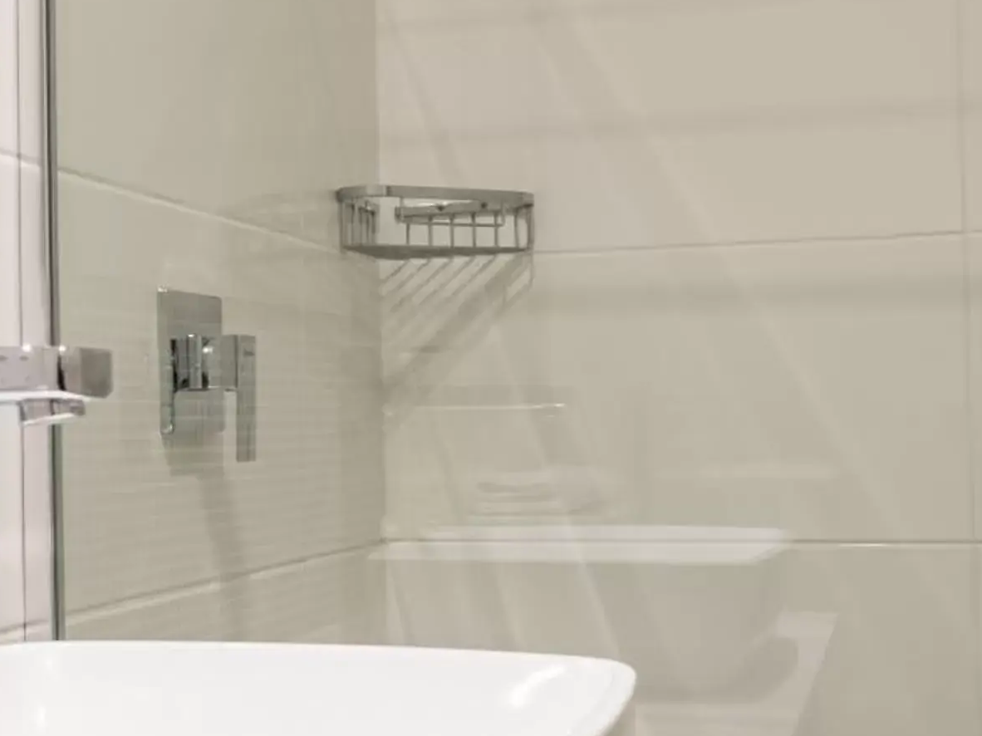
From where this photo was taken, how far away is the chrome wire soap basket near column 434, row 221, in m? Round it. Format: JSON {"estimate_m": 2.68}
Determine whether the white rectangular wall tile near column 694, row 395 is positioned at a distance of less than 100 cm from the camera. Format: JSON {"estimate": false}
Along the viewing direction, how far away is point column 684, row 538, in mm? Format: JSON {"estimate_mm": 2693}
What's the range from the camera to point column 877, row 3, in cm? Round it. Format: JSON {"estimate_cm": 263}
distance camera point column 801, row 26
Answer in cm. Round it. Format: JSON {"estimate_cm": 265}
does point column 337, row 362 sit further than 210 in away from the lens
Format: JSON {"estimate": false}
